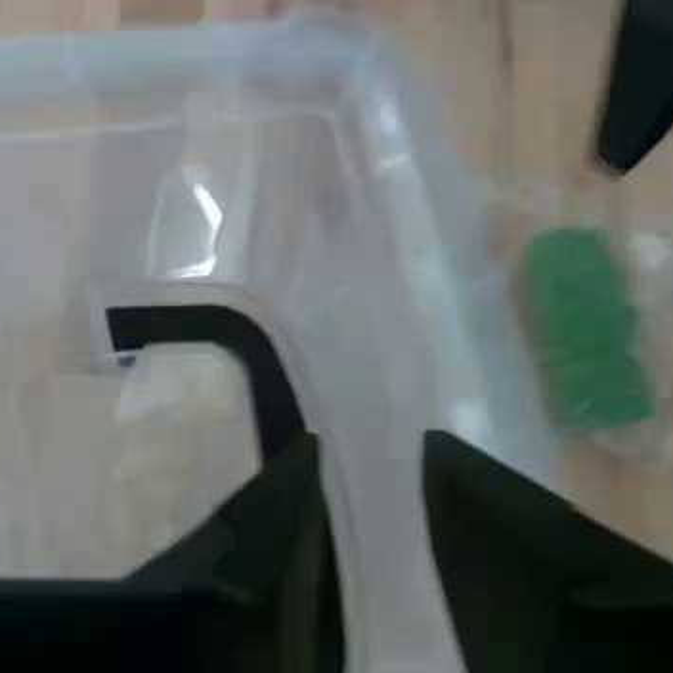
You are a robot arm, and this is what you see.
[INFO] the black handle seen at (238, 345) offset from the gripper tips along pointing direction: 191 mm
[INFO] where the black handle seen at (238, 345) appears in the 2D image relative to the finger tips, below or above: above
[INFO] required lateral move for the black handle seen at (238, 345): left
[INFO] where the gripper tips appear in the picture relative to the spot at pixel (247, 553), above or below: above
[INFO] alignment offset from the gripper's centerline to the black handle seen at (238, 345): left: 45 mm, down: 47 mm
